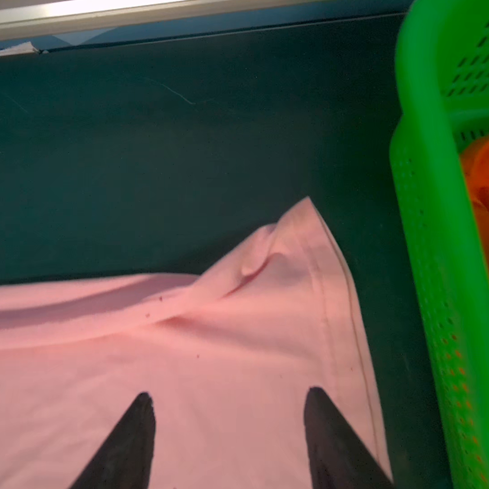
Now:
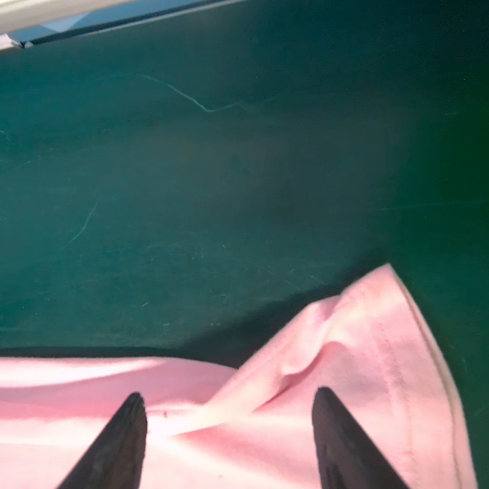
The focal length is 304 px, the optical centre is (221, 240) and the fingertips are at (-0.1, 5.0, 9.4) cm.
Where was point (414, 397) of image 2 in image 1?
[325, 278]
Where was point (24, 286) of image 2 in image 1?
[37, 229]
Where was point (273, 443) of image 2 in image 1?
[236, 326]
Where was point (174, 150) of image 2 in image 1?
[165, 129]
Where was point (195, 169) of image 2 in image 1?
[180, 143]
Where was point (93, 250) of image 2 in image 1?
[98, 200]
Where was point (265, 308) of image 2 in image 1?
[229, 232]
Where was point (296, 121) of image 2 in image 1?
[250, 112]
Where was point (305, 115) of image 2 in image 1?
[256, 108]
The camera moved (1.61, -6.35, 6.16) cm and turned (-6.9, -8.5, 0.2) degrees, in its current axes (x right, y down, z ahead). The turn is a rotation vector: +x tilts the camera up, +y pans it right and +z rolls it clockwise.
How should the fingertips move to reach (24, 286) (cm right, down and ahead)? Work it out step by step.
Match in image 1: (37, 229)
Lens distortion: small
Corrected for the turn = (37, 229) rotated by (6.9, 8.5, -0.2) degrees = (92, 195)
Shift in y = 195 - 286 = -91 px
Pixels from centre = 195 - 240 = -45 px
Depth = (focal length · move down - pixels from centre · move ahead) / shift = (304 · (-6.35) - (-45) · 6.16) / (-91) = (-1930.4 - (-277.2)) / (-91) = -1653.2 / (-91) = 18.2 cm
Right of the camera ≈ -11.9 cm
Down from the camera ≈ 2.6 cm
From the fingertips = (right, down, depth) - fingertips = (-11.9, 2.6, 18.2) - (-0.1, 5.0, 9.4) = (-11.8, -2.4, 8.8) cm
Would the fingertips close on that exact spot? no
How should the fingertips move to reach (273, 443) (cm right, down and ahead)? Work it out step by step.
Match in image 1: (236, 326)
Lens distortion: small
Corrected for the turn = (236, 326) rotated by (6.9, 8.5, -0.2) degrees = (281, 289)
Shift in y = 289 - 443 = -154 px
Pixels from centre = 289 - 240 = 49 px
Depth = (focal length · move down - pixels from centre · move ahead) / shift = (304 · (-6.35) - 49 · 6.16) / (-154) = (-1930.4 - 301.84) / (-154) = -2232.24 / (-154) = 14.5 cm
Right of the camera ≈ 2.5 cm
Down from the camera ≈ 9.1 cm
From the fingertips = (right, down, depth) - fingertips = (2.5, 9.1, 14.5) - (-0.1, 5.0, 9.4) = (2.6, 4.1, 5.1) cm
Would the fingertips close on that exact spot? no
